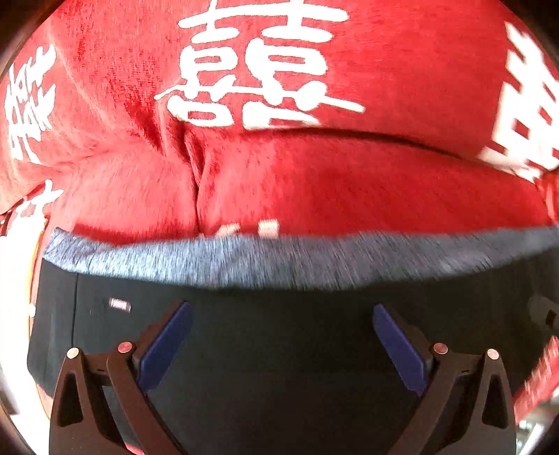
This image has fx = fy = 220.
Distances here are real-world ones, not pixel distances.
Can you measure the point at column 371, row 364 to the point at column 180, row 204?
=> 207 mm
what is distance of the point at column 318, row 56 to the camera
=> 106 mm
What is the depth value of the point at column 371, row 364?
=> 110 mm
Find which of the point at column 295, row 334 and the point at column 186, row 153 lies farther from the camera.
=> The point at column 186, row 153
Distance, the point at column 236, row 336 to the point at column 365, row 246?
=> 106 mm
